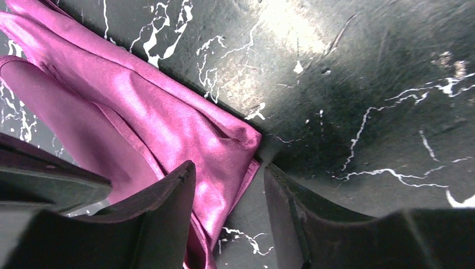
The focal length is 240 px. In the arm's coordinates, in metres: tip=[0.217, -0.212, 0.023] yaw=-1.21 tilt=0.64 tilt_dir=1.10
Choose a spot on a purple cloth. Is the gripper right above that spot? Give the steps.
Purple cloth: at (133, 124)
Spot straight below the gripper: (229, 165)
Gap right in the picture: about -0.085 m
Gap up in the picture: about 0.010 m
Picture right, in the arm's axes = (cos(yaw), sin(yaw)) = (cos(-1.21), sin(-1.21)) = (0.353, -0.936)
Picture up, in the arm's axes = (-sin(yaw), cos(yaw)) = (0.936, 0.353)
Move = gap right * picture right + gap up * picture up = -0.085 * (0.353, -0.936) + 0.010 * (0.936, 0.353) = (-0.021, 0.083) m
New position = tip + move = (0.217, -0.212) + (-0.021, 0.083) = (0.196, -0.129) m
Distance to move = sqrt((-0.021)^2 + 0.083^2) = 0.086 m
Lined up (within 0.02 m)? 0.086 >= 0.02, so no
